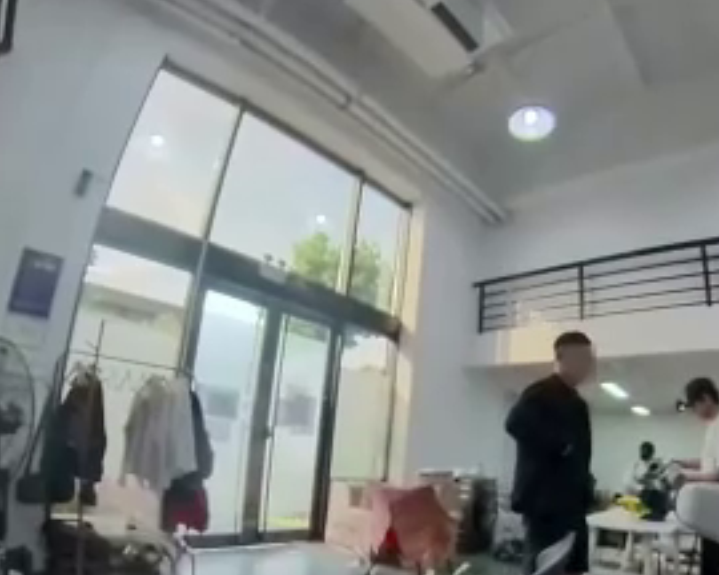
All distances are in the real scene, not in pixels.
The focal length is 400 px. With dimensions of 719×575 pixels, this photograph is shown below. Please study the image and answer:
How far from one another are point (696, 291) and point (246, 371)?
491.5cm

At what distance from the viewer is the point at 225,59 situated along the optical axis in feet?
13.161

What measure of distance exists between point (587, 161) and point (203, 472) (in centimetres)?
596.9

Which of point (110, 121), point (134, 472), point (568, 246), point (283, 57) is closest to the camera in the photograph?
point (134, 472)

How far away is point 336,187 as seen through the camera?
511.2 cm

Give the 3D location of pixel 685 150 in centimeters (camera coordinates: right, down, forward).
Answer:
(399.8, -198.9, 431.2)

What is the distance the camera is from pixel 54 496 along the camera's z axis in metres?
2.114

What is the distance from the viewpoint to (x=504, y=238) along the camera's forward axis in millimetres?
6030

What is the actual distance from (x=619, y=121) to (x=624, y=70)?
725 mm

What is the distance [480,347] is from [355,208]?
250.7cm

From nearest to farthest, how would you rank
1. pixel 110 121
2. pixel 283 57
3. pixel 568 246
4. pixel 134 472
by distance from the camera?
pixel 134 472, pixel 110 121, pixel 283 57, pixel 568 246

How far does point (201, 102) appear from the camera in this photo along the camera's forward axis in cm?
412.9

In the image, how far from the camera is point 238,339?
3.805 m

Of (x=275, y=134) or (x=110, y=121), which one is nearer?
(x=110, y=121)

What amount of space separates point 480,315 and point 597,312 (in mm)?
1746

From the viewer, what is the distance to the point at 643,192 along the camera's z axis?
4.651 m

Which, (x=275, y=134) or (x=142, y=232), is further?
(x=275, y=134)

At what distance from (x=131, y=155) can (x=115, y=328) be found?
1.580m

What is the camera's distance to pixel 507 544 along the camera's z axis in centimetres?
357.9

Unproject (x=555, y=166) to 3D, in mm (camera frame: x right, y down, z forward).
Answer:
(2771, -1870, 5618)

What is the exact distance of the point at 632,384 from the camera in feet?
15.987

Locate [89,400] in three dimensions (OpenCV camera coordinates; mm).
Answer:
(-1789, 645, 2327)
